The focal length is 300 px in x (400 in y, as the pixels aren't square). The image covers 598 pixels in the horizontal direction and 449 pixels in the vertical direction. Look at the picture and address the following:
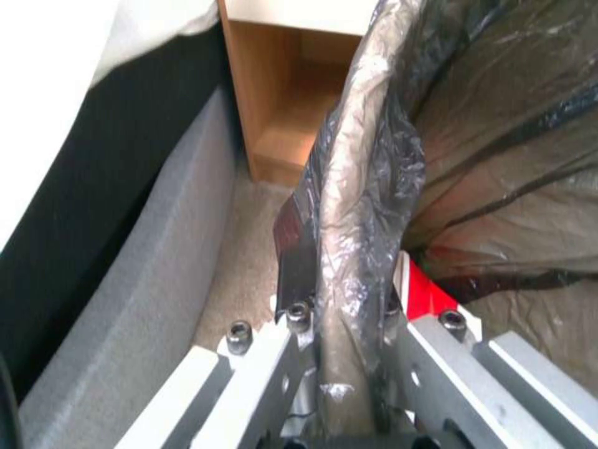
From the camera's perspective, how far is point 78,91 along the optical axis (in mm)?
209

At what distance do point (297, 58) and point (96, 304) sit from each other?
580mm

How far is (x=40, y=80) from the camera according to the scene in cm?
18.7

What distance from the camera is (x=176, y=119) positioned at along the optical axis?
0.46m

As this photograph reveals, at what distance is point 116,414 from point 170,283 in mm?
137

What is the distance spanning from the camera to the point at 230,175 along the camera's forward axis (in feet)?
2.04

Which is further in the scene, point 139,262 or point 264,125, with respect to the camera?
point 264,125

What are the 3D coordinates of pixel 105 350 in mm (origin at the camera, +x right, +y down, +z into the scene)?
(-223, 107, 348)

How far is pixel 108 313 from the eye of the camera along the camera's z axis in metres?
0.36

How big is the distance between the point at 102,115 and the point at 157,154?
10.3 centimetres

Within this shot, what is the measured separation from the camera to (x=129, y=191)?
395 millimetres

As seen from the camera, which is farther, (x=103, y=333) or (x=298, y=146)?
(x=298, y=146)

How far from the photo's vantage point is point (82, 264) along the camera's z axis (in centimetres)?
34.8

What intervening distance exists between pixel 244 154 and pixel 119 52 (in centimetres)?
40.1

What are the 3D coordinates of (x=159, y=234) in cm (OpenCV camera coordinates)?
(-18.9, 0.8, 41.3)

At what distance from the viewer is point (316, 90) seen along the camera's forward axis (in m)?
0.71

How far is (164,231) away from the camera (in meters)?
0.42

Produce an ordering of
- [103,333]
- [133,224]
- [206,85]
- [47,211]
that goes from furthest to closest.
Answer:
[206,85] > [133,224] > [103,333] > [47,211]

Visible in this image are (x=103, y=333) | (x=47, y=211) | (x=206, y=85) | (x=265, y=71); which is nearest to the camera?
(x=47, y=211)

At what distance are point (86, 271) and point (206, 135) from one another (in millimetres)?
238

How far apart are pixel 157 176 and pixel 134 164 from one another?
4.9 cm

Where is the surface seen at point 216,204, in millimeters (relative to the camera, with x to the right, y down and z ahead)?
(-150, -31, 559)

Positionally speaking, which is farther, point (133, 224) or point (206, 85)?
point (206, 85)
